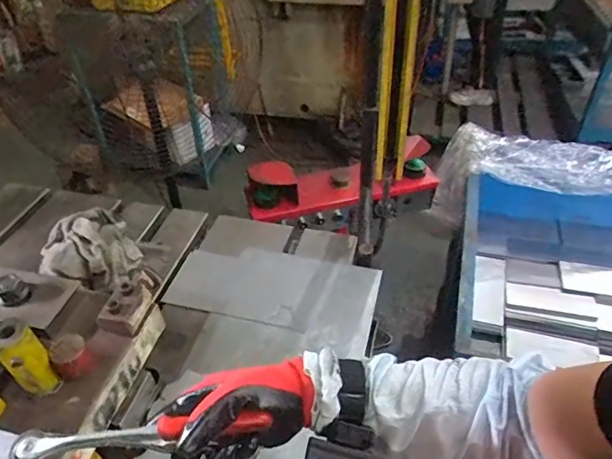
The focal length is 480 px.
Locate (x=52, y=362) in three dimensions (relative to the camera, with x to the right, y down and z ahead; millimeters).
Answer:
(-289, 151, 550)

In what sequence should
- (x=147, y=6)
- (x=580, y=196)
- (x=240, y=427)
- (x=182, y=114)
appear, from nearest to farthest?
(x=240, y=427)
(x=580, y=196)
(x=147, y=6)
(x=182, y=114)

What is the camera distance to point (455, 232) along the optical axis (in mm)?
1859

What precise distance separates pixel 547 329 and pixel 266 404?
1.398m

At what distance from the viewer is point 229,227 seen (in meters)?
0.974

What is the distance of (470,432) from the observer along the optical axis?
1.325ft

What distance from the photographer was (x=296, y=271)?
2.802 feet

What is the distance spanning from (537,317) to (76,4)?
95.24 inches

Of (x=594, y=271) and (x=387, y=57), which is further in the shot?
(x=594, y=271)

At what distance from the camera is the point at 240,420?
0.395m

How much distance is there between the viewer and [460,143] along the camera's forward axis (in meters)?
1.730

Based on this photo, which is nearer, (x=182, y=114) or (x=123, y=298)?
(x=123, y=298)

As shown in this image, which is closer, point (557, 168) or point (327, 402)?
point (327, 402)

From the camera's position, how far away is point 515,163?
1.674 m

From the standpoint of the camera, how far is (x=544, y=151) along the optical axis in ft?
5.504

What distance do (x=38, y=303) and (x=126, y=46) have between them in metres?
0.966

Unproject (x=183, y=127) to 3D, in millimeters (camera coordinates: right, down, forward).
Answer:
(-633, -526, 2490)

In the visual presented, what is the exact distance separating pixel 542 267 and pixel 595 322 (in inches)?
9.94

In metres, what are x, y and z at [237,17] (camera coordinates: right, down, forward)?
(-0.367, -1.134, 2.579)

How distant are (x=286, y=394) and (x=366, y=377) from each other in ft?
0.239

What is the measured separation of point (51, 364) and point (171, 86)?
1.961 metres

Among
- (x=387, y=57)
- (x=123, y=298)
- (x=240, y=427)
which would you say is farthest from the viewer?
(x=387, y=57)

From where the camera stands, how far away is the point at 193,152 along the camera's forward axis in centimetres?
268.3
